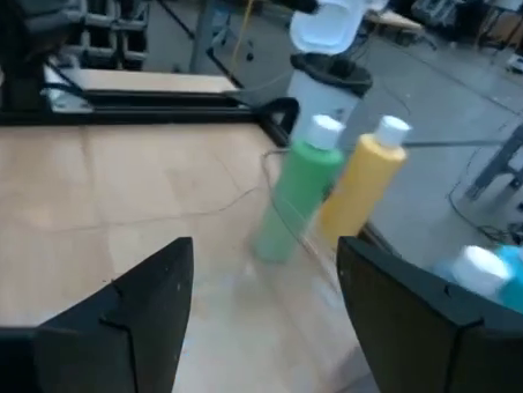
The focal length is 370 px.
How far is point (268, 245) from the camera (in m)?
0.40
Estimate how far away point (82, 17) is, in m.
1.86
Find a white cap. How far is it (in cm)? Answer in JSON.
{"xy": [482, 272], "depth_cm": 23.1}
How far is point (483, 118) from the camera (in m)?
3.95
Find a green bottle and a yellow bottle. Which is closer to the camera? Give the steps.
Green bottle: at (314, 160), depth ≈ 33.3 cm
Yellow bottle: at (379, 156), depth ≈ 37.5 cm
Compare the depths: 33.3 < 37.5
Closer to the camera: green bottle
